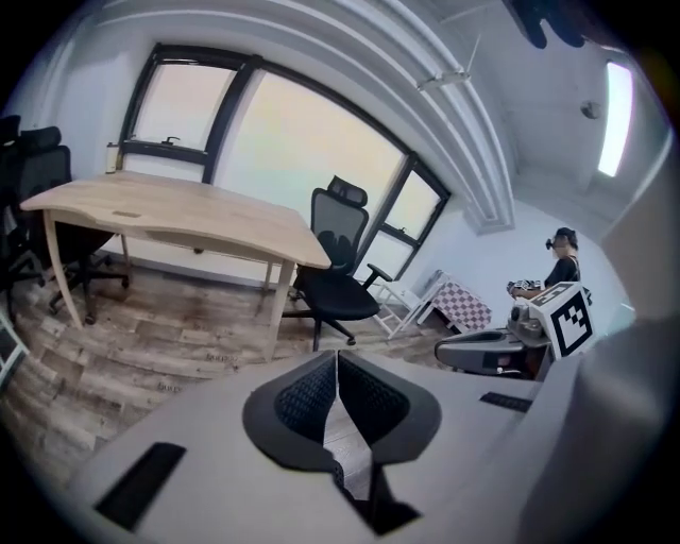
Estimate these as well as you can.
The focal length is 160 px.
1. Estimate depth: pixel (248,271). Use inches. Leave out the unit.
51.9
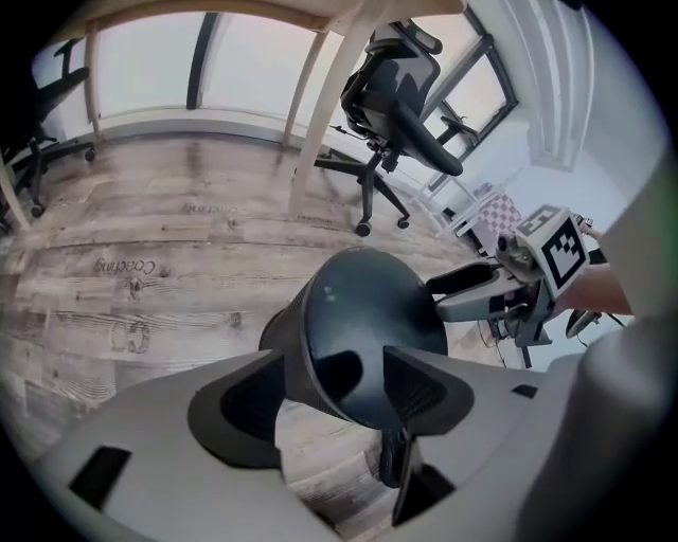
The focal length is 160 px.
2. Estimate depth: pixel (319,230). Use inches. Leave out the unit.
22.1
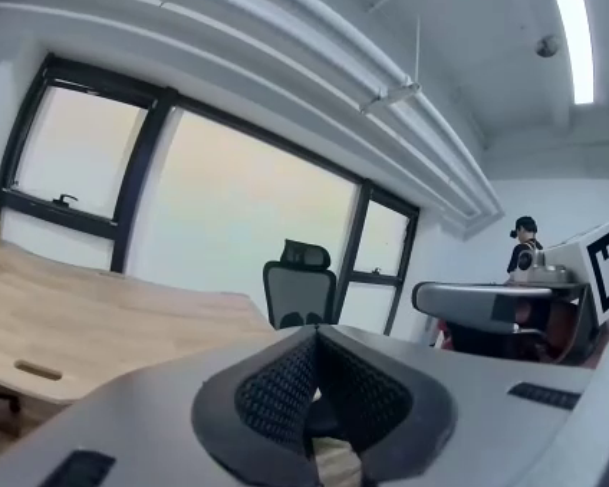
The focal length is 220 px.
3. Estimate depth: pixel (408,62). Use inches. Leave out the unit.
56.0
